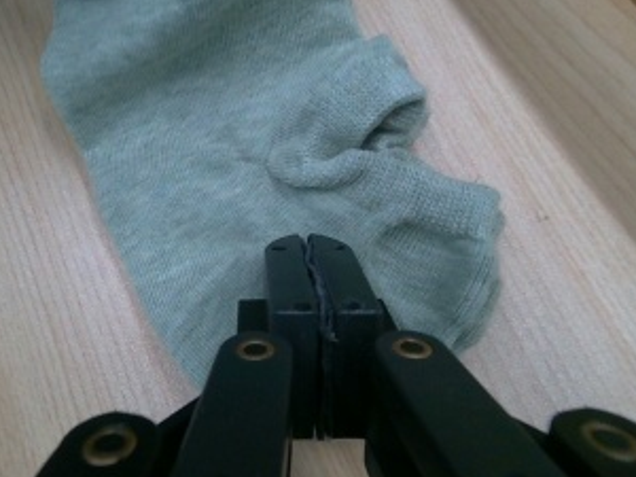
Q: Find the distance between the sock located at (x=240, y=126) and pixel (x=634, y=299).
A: I get 0.102m.
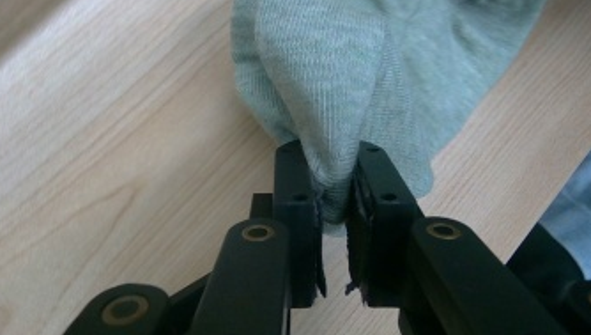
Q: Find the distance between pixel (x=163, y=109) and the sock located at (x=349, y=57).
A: I get 0.059m.
